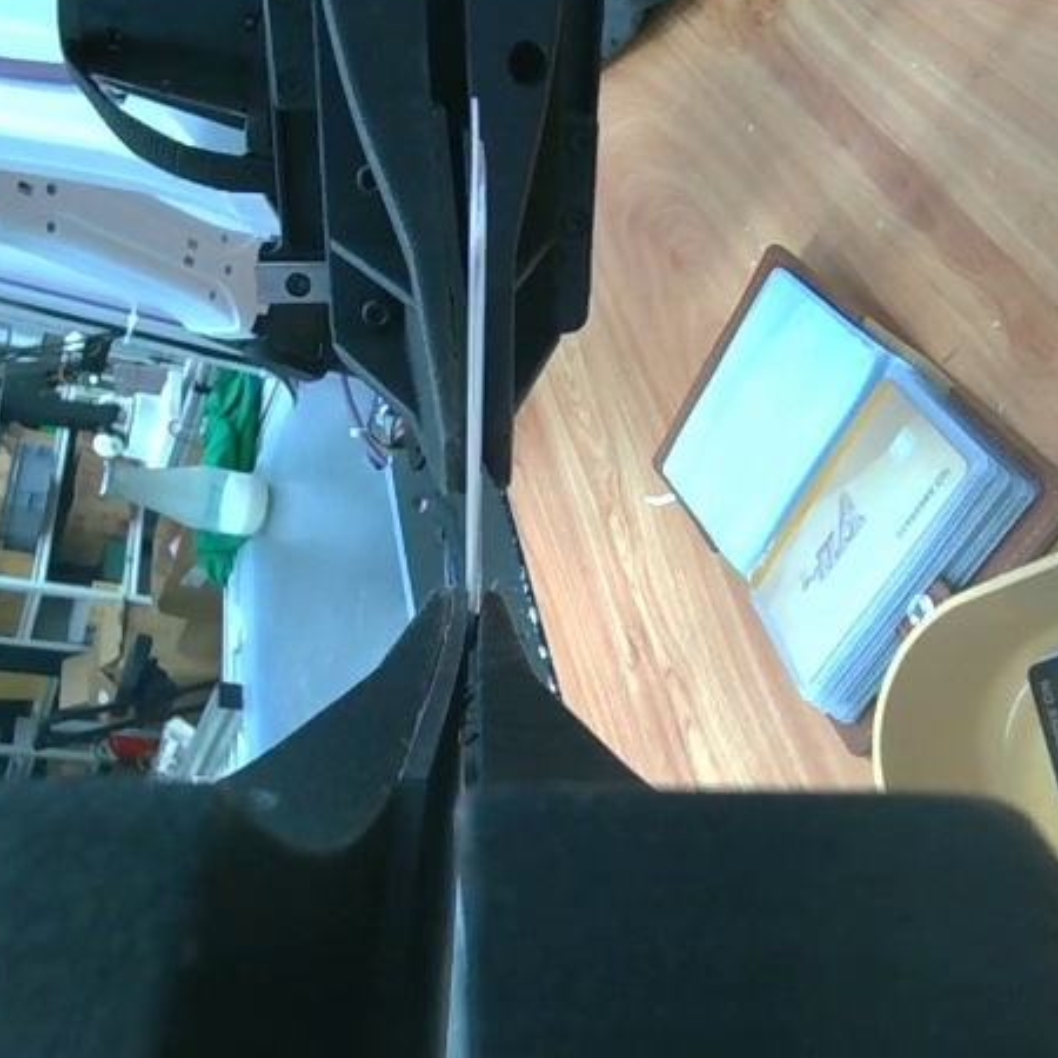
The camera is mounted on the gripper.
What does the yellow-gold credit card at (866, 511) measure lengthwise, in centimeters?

That's around 8.5cm.

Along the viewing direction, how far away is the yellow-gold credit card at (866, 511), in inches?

It's 12.1in away.

